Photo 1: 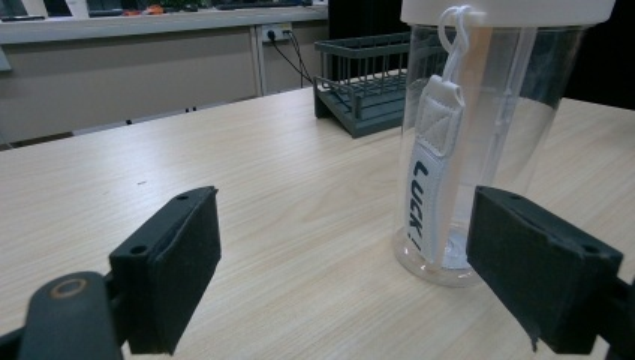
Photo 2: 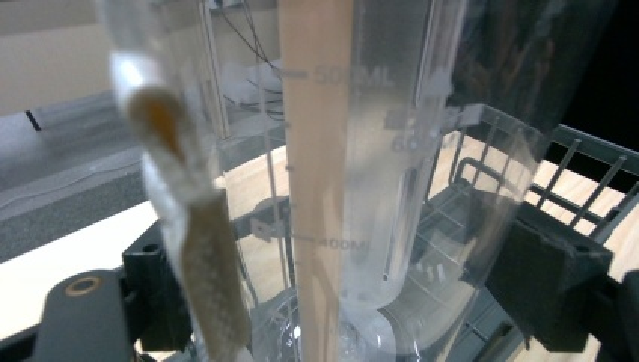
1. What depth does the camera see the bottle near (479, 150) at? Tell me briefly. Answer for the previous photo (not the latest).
Close to 15.2 cm.
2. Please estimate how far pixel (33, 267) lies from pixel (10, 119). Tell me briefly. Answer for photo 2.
Roughly 205.6 cm in a straight line.
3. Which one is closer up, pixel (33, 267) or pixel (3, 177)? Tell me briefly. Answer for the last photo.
Going with pixel (33, 267).
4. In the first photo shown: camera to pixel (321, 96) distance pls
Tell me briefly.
Looks like 45.0 cm.
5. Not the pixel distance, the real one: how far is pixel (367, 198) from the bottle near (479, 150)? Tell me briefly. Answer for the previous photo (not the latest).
Straight line: 14.3 cm.
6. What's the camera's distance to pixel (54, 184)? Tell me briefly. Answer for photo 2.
Roughly 130.8 cm from the viewpoint.
